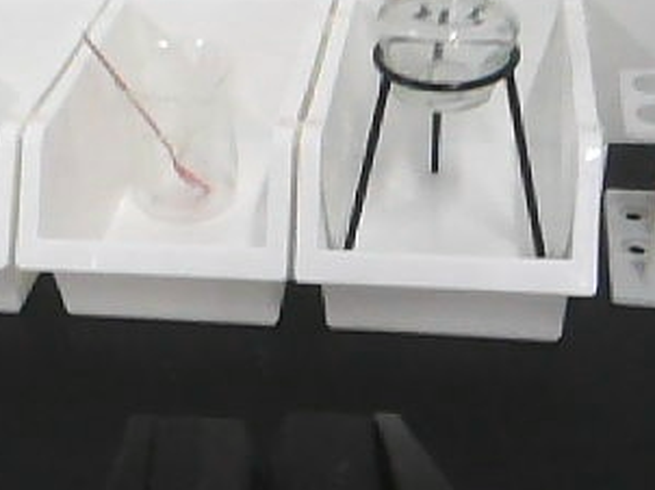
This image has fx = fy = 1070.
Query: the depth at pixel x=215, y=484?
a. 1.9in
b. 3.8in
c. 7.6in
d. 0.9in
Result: b
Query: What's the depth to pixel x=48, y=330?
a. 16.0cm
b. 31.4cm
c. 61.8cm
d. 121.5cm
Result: c
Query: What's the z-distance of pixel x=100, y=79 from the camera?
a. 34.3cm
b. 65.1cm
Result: b
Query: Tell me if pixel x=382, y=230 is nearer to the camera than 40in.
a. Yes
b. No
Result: a
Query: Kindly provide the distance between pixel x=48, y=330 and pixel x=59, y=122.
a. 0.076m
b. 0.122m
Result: b
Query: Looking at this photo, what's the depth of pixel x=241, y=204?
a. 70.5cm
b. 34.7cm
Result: a
